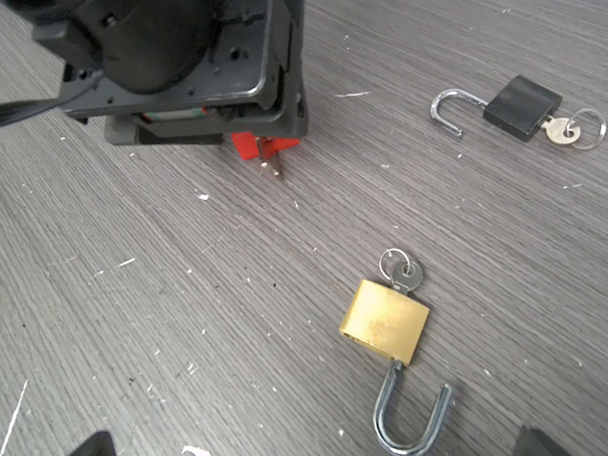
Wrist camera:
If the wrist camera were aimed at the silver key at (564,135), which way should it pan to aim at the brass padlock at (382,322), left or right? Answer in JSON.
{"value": "left"}
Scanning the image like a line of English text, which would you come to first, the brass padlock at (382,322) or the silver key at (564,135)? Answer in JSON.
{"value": "the brass padlock"}
